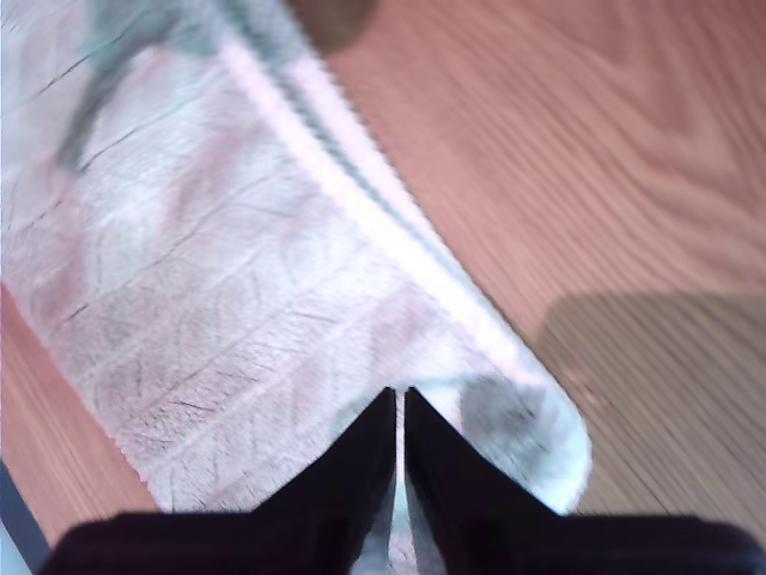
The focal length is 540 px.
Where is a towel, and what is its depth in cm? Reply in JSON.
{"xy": [224, 266], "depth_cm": 19.7}
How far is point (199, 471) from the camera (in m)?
0.205
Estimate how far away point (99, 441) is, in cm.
21.1
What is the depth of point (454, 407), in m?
0.193
